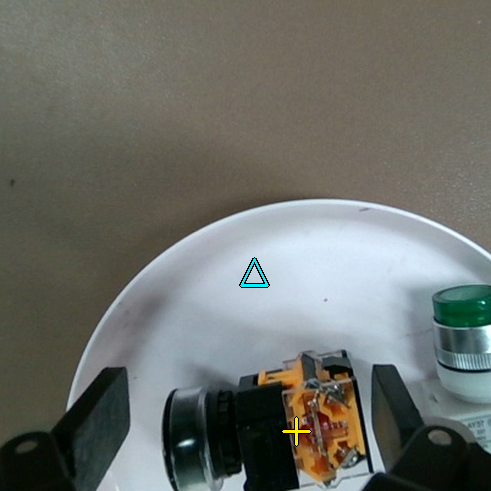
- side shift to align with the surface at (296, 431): Right: 1.5 cm
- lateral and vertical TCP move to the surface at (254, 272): Right: 0.0 cm; up: 3.4 cm
